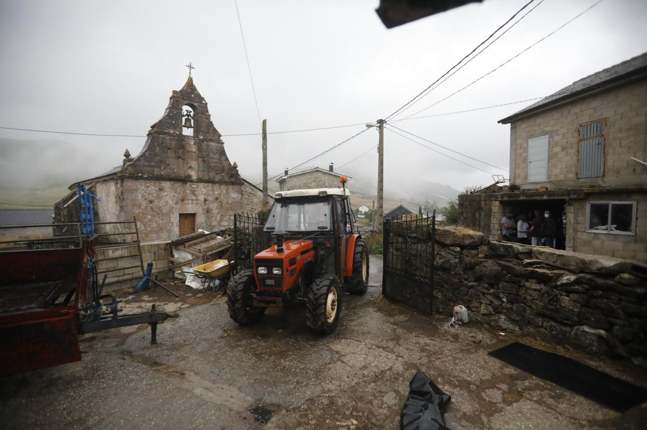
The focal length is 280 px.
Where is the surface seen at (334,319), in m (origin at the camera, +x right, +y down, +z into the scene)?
(0.18, 1.67, 4.47)

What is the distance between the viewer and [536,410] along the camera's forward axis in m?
2.62

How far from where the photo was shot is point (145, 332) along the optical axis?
4.59 m

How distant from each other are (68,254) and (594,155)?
523 inches

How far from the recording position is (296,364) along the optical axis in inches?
141

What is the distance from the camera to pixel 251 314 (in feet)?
15.1

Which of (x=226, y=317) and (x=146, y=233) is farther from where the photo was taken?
(x=146, y=233)

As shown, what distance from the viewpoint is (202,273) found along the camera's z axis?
7.11m

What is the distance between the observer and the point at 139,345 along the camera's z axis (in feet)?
13.6

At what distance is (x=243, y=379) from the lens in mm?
3285

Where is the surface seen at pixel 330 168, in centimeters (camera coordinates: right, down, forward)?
(73, -490, 2922)

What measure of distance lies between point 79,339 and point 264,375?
333 centimetres

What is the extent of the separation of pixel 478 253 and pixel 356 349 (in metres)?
2.58

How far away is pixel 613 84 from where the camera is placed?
6191 millimetres

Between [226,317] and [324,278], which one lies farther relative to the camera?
[226,317]

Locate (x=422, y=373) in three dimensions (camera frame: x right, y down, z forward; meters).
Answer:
(1.06, 1.71, 3.02)

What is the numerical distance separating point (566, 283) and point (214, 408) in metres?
4.36

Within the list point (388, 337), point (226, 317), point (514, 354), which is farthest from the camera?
point (226, 317)

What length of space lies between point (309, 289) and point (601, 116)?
10761 millimetres

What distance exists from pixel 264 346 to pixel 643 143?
8.34 metres

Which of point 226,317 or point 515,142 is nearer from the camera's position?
point 226,317

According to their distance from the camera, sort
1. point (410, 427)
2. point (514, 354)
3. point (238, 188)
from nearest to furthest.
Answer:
point (410, 427), point (514, 354), point (238, 188)

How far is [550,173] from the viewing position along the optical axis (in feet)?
34.3
